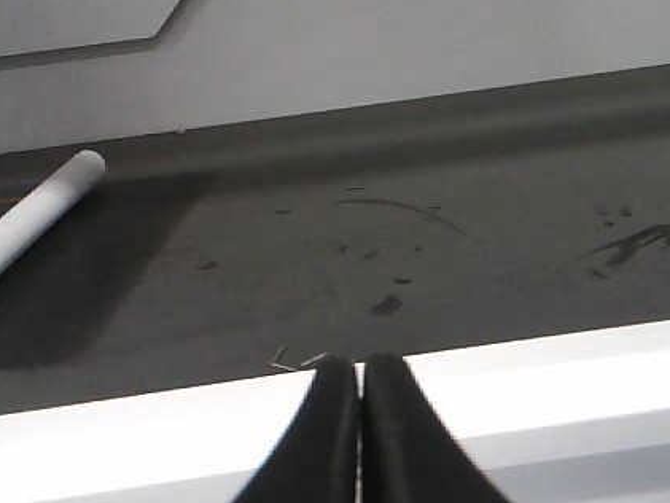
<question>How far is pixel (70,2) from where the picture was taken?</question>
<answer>100.4cm</answer>
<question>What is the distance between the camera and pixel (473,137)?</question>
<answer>85.1cm</answer>
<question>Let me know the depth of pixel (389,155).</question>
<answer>83.3cm</answer>
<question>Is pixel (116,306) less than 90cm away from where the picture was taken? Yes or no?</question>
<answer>yes</answer>
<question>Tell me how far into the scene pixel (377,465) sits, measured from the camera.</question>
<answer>9.3cm</answer>
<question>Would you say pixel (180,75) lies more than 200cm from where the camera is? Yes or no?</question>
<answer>no</answer>
